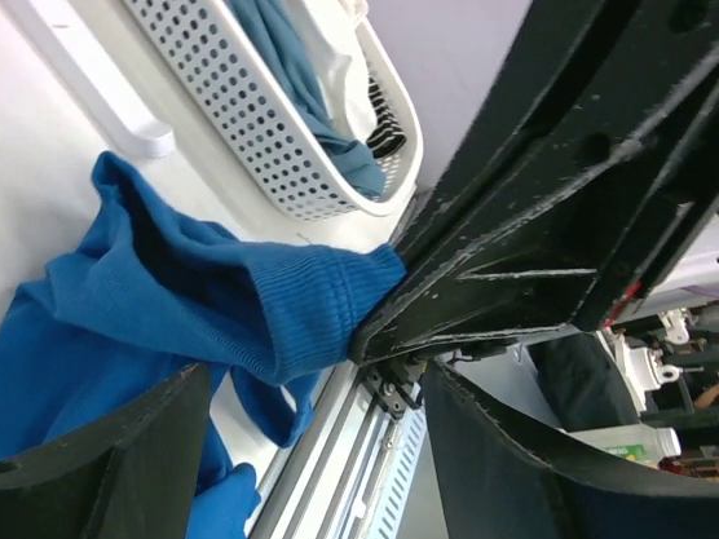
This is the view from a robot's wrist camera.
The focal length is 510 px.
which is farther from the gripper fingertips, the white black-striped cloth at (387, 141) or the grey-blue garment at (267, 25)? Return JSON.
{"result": "white black-striped cloth"}

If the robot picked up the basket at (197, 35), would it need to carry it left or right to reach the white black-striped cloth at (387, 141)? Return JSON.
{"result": "right"}

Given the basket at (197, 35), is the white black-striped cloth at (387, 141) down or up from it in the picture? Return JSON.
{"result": "down"}

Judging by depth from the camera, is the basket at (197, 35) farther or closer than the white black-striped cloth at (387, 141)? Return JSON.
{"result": "closer"}

